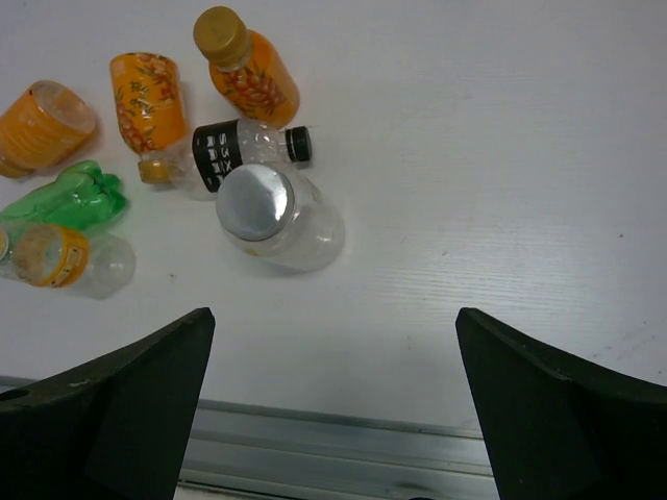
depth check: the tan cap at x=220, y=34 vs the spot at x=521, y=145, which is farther spot at x=521, y=145
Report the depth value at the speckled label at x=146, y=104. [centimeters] 37.5
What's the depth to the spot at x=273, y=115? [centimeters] 38.5
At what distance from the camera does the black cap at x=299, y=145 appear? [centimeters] 36.6
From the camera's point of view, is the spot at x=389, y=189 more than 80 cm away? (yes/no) No
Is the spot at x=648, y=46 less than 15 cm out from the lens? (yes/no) No
